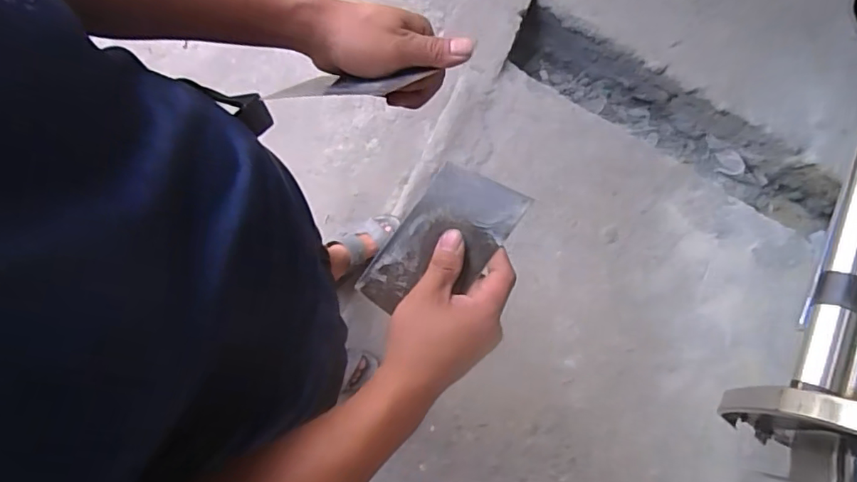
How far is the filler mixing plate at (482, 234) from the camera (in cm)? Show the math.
Opposite edges: (488, 178), (388, 314)
Real size ≈ 13.2 cm
Apparent size = √((488 − 388)² + (314 − 178)²) = 169 px
Focal length ≈ 550 px
Depth = focal length × real size ÷ apparent size = 550 × 13.2 ÷ 169 = 43.0 cm
